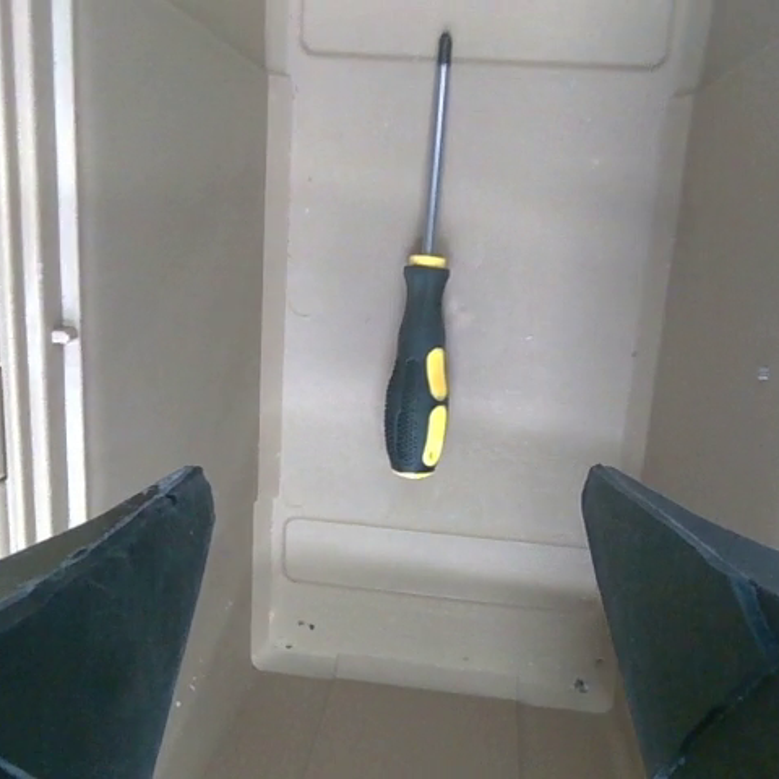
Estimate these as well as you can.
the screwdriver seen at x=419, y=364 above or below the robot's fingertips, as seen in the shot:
Above.
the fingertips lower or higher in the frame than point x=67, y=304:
Lower.
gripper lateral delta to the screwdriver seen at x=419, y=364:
8 mm right.
